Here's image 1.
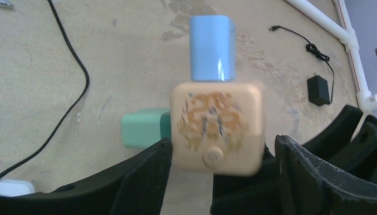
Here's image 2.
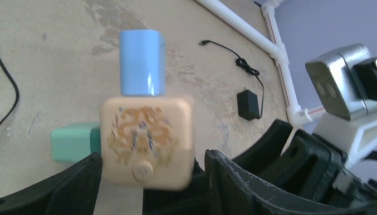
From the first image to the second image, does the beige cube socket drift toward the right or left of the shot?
Left
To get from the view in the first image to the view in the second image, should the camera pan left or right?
Right
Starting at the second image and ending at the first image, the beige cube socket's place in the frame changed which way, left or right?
Right
